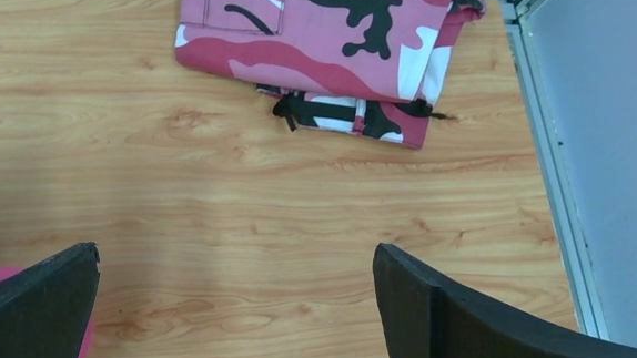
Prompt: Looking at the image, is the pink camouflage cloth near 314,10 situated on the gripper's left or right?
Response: Right for the pink camouflage cloth near 314,10.

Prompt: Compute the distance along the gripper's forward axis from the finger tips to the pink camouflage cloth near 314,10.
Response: 12.5 in.

